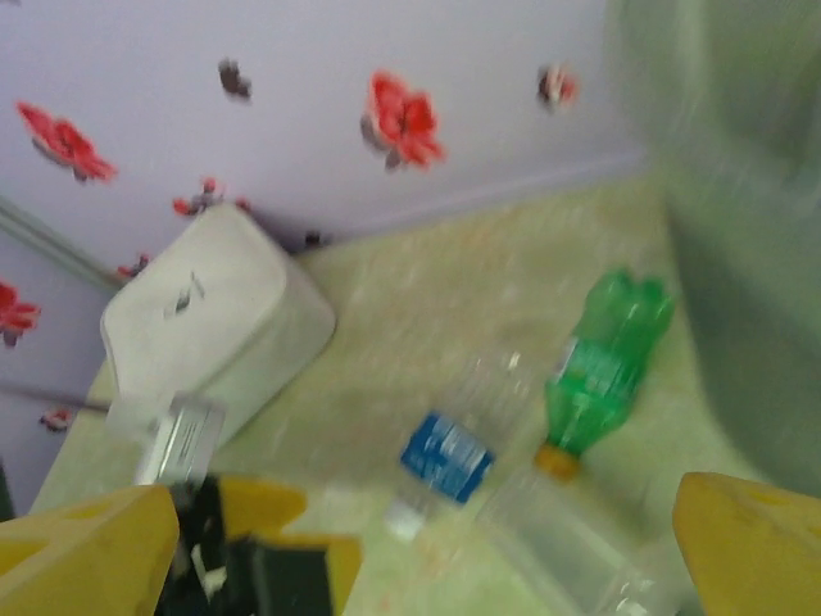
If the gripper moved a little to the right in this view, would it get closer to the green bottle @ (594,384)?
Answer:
yes
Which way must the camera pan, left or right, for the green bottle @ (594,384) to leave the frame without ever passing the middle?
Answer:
left
